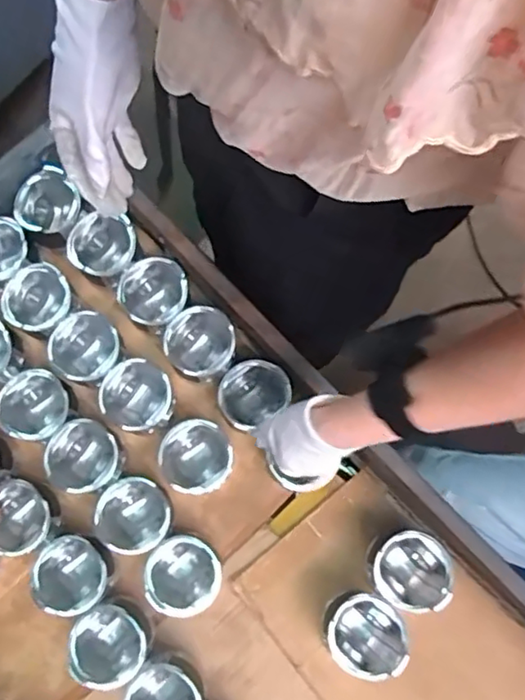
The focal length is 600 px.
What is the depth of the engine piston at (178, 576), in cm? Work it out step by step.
Endpoints: (182, 533), (182, 618)
Actual size ≈ 9.7 cm
Size in pixels = 618 − 533 = 85 px
Depth = focal length × actual size ÷ size in pixels = 600 × 9.7 ÷ 85 = 68.5 cm
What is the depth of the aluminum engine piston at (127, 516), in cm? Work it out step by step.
Endpoints: (131, 476), (131, 556)
Actual size ≈ 9.5 cm
Size in pixels = 556 − 476 = 80 px
Depth = focal length × actual size ÷ size in pixels = 600 × 9.5 ÷ 80 = 71.2 cm
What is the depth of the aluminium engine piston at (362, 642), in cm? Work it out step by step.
Endpoints: (366, 593), (366, 681)
Actual size ≈ 9.7 cm
Size in pixels = 681 − 593 = 88 px
Depth = focal length × actual size ÷ size in pixels = 600 × 9.7 ÷ 88 = 66.1 cm
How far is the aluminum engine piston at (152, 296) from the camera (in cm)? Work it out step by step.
Endpoints: (115, 292), (188, 292)
Actual size ≈ 9.2 cm
Size in pixels = 188 − 115 = 73 px
Depth = focal length × actual size ÷ size in pixels = 600 × 9.2 ÷ 73 = 75.6 cm
